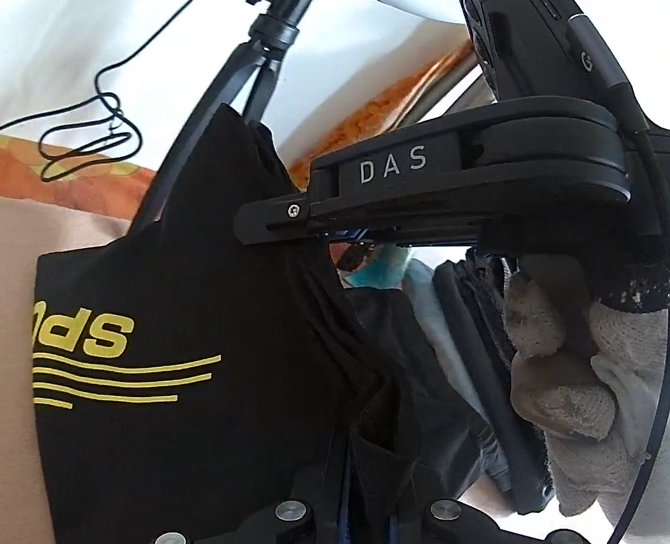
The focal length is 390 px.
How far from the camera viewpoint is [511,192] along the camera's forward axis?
0.078 meters

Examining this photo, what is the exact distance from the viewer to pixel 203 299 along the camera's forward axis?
166 millimetres

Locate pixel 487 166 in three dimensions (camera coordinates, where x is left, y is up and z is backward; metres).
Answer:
(-0.031, 0.023, -0.077)

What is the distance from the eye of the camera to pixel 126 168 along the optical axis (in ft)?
1.044

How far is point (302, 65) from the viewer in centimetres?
33.3

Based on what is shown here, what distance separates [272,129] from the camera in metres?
0.377

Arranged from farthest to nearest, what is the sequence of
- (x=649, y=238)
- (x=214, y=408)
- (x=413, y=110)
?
(x=413, y=110)
(x=214, y=408)
(x=649, y=238)

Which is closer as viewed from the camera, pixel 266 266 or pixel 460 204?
pixel 460 204

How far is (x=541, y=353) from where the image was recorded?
113mm

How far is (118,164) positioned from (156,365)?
246 mm

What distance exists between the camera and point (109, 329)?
6.28 inches

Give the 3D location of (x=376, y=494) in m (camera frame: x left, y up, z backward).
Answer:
(-0.010, -0.056, -0.088)

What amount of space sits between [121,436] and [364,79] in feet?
1.185

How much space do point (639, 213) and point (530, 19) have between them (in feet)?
0.206

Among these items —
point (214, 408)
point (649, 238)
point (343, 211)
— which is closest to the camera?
point (649, 238)

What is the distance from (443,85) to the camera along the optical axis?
353mm

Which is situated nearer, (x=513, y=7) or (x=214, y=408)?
(x=513, y=7)

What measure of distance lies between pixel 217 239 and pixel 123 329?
0.196 feet

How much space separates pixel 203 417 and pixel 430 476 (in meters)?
0.096

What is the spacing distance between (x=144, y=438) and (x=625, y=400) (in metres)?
0.179

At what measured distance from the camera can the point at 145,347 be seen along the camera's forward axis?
0.157 meters

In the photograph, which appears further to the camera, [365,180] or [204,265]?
[204,265]

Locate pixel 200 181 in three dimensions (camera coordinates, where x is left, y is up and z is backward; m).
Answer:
(0.065, 0.045, -0.180)
